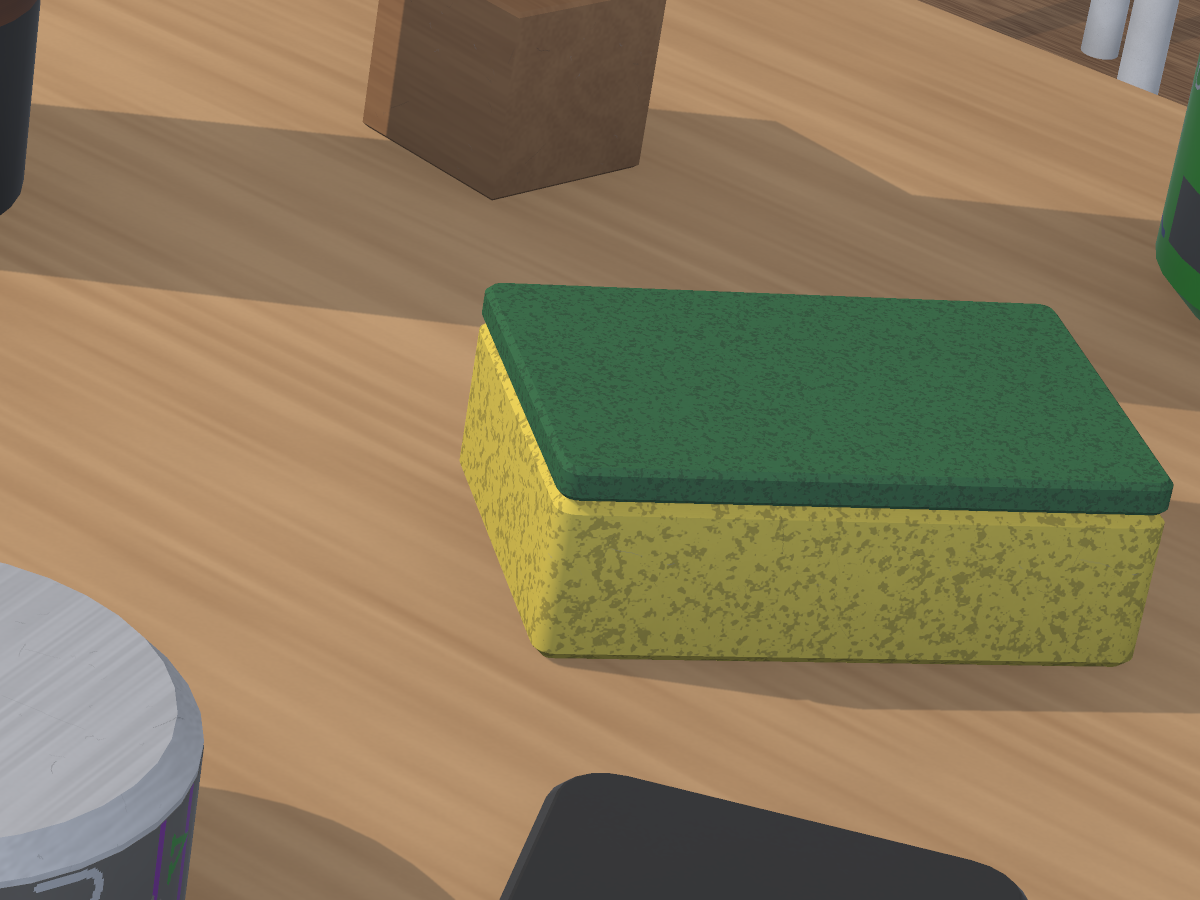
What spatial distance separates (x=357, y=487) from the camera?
2.329 ft

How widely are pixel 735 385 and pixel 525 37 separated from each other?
14.5 cm

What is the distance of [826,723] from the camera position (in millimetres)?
663

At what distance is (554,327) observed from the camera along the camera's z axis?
27.34 inches

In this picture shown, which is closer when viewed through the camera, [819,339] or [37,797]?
[37,797]

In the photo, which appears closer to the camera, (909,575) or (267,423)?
(909,575)

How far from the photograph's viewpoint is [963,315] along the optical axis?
2.372 ft

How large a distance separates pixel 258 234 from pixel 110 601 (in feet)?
0.48

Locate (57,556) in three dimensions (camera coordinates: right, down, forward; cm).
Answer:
(-8.7, 1.7, 67.4)

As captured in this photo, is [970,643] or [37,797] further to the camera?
[970,643]

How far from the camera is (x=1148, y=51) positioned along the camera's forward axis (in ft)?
8.82

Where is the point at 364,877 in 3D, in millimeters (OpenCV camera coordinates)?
(-34, 62, 605)

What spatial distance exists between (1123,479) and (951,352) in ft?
0.15

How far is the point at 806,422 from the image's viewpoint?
0.68m

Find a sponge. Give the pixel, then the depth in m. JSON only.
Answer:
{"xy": [807, 479], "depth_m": 0.661}

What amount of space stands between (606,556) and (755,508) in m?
0.03

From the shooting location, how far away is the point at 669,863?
0.60 meters

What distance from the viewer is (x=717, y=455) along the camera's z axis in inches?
26.06
